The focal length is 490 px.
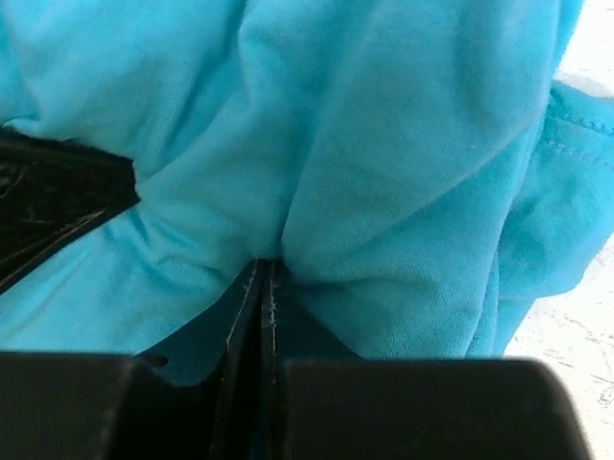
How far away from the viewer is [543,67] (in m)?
0.107

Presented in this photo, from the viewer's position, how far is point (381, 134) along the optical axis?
0.349 feet

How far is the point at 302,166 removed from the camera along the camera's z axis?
4.66 inches

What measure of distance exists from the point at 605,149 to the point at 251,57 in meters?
0.091

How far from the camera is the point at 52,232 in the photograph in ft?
0.411

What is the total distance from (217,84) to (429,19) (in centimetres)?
5.2

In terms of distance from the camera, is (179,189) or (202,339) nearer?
(202,339)

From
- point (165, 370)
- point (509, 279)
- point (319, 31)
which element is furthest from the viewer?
point (509, 279)

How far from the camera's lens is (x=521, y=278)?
13.1 centimetres

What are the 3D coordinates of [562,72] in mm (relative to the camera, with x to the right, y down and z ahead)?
(70, -43, 134)

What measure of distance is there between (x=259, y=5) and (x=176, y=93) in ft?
0.098

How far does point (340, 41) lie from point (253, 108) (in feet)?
0.081

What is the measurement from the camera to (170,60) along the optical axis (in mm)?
115

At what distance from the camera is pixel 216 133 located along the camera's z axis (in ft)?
0.383

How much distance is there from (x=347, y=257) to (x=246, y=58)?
0.170ft

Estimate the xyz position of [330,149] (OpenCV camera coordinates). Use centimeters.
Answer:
(0.5, -1.8, 11.0)

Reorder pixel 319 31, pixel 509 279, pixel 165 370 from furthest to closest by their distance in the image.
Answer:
1. pixel 509 279
2. pixel 319 31
3. pixel 165 370

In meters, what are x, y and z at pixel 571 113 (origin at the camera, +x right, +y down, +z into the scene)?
(0.066, -0.029, 0.123)

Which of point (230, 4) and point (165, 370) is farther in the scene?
point (230, 4)

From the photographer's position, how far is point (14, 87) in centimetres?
11.8

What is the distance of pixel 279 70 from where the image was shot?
110 millimetres

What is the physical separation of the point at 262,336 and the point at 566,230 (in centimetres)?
8.4
